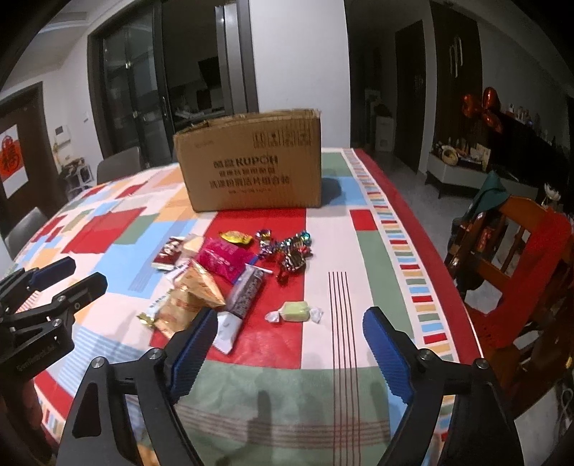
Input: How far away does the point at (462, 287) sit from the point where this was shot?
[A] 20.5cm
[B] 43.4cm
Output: B
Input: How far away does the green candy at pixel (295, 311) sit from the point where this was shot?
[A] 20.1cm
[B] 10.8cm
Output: A
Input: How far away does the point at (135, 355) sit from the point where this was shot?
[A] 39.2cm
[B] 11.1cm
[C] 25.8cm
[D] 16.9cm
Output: D
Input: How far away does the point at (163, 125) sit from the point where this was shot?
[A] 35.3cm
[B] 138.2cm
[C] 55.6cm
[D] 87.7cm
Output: B
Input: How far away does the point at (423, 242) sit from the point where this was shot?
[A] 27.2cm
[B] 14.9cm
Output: A
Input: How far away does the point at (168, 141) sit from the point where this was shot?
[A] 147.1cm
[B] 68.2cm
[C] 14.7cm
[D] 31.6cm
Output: A
